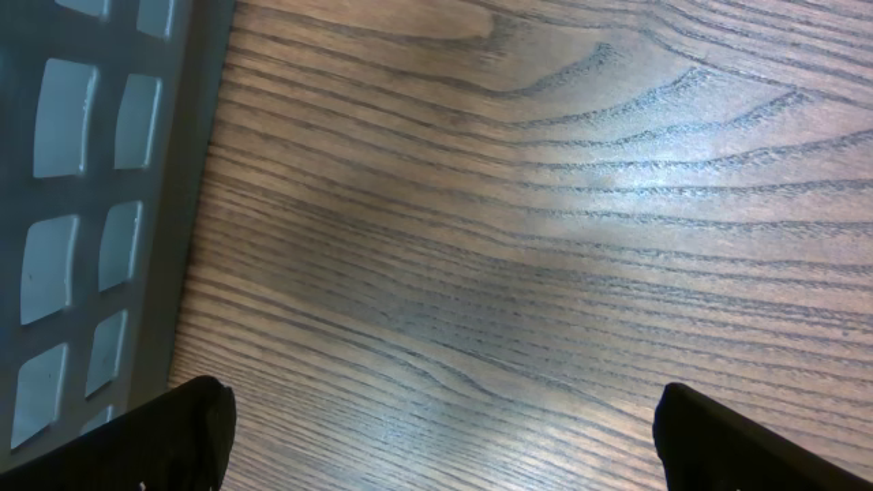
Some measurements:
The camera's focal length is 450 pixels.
(1) How should I move, left or right, to get my gripper in line with the grey basket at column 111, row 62? Tell me briefly.
Solution: The grey basket? left.
(2) How far forward, along the gripper's axis, is the grey basket from the tips of the jaws? Tell me briefly.
Solution: Approximately 42 millimetres.
(3) Up or down, going by the wrist camera, to point the end effector at the grey basket? Tell me briefly.
Solution: Nudge it up.
